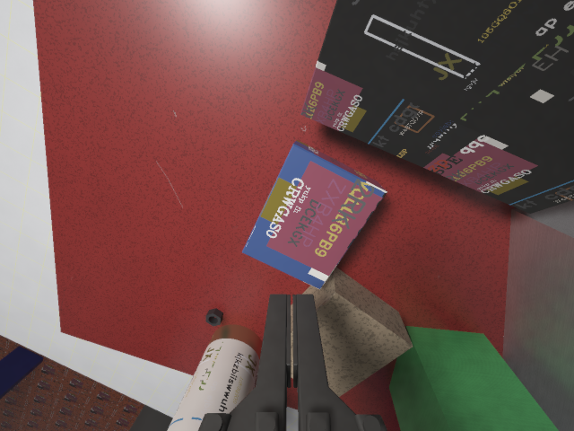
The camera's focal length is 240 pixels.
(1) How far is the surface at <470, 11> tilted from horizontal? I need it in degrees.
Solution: 44
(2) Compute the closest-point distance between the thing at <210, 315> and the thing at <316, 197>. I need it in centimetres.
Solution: 8.1
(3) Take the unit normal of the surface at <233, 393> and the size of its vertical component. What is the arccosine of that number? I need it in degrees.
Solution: 90
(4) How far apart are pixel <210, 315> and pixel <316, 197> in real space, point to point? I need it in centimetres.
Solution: 14.4
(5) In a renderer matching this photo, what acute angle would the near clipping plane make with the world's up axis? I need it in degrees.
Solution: 67
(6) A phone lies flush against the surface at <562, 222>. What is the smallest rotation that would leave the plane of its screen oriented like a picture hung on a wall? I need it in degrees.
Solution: 0
